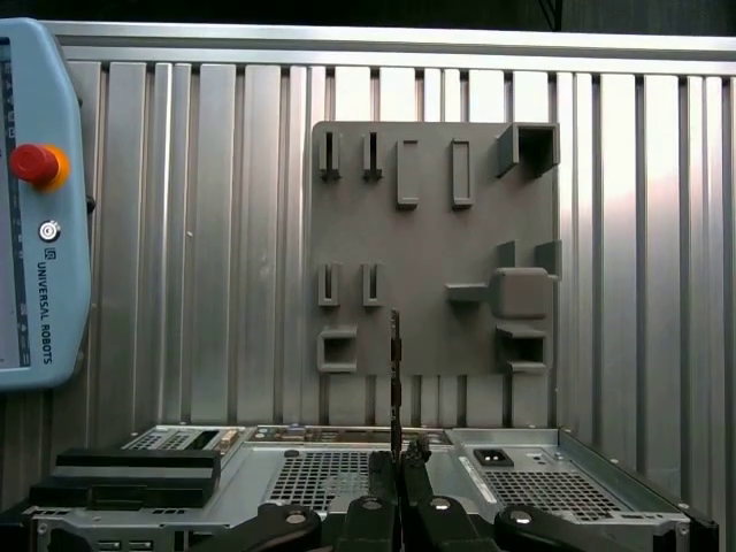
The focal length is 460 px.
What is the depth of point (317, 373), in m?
0.39
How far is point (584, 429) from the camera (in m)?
0.39
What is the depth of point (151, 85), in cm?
39.9
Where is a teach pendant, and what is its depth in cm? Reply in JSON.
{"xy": [39, 207], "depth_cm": 35.1}
